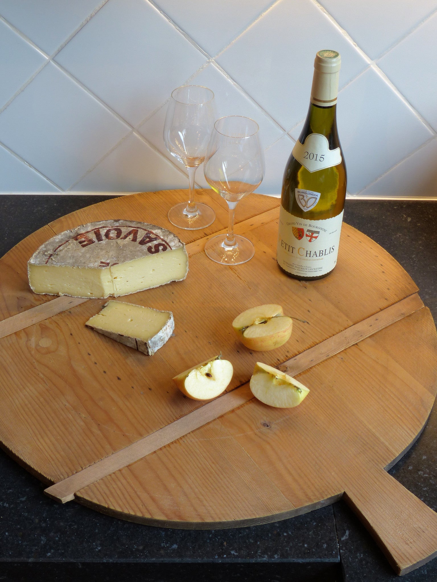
The distance from the wine bottle near 315,183 to the slice of cheese near 107,259 is 27.2 cm.
The slice of cheese near 107,259 appears at a camera distance of 99.1 cm.
The halved apple near 205,379 lies at roughly 87.7 cm from the camera.
The z-distance from the camera to the wine bottle near 315,183 is 98.1 cm.
The depth gap between point 341,490 and the farther point 385,222 is 38.7 cm.
The estimated depth of point 305,153 from the camera is 95.0 cm.
The camera depth at point 388,228 is 118.6 cm.
